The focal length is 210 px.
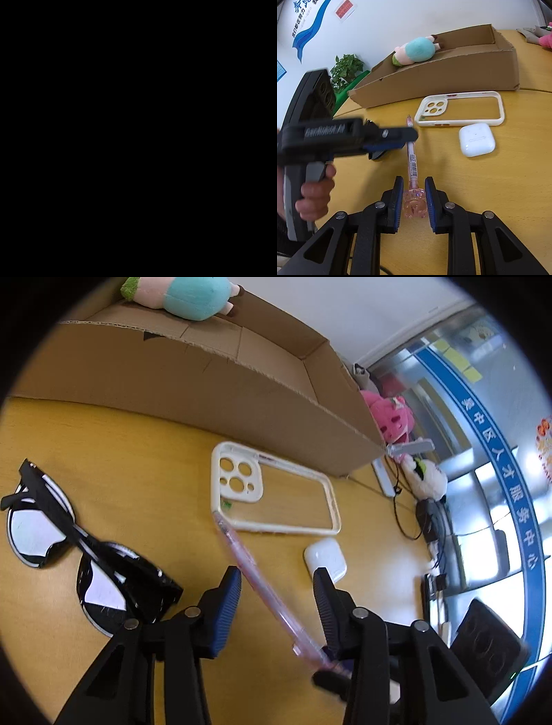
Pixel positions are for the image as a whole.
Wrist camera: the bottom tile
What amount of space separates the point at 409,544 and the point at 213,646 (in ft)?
1.566

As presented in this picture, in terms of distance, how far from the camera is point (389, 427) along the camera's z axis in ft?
1.569

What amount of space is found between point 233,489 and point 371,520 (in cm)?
23.5

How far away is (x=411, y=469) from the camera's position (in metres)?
0.540

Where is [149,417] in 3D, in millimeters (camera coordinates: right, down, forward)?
(-107, -82, 140)

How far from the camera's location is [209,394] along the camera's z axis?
12.8 cm

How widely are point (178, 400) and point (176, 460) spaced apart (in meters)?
0.047

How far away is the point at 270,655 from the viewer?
0.139 meters

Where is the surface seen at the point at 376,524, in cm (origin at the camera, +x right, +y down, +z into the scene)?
(16.5, 1.5, 32.4)

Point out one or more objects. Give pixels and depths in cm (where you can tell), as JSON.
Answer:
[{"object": "pen", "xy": [255, 570], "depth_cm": 14.6}, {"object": "white phone case", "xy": [272, 494], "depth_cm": 19.8}, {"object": "white earbud case", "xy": [324, 558], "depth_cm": 18.5}, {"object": "plush toy", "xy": [182, 294]}, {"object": "cardboard box", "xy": [193, 367], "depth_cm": 10.1}]

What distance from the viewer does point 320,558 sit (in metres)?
0.183

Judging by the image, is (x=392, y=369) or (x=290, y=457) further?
(x=392, y=369)

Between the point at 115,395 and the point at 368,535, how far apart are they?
34.1cm

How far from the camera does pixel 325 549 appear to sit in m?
0.190

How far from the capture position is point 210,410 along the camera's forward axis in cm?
14.6

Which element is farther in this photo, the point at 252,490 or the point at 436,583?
the point at 436,583

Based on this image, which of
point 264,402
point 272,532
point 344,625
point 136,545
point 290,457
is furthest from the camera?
point 290,457

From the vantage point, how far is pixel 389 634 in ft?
0.220
